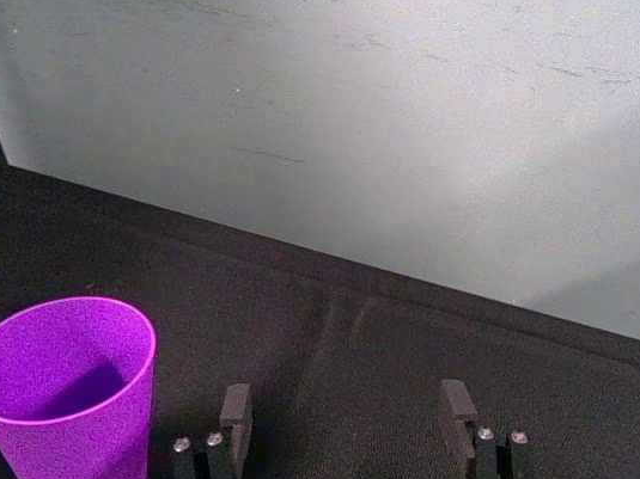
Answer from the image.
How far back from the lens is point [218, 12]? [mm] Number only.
636
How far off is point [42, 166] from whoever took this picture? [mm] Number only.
883
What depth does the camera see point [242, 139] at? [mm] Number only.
718
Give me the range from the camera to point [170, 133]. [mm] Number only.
754
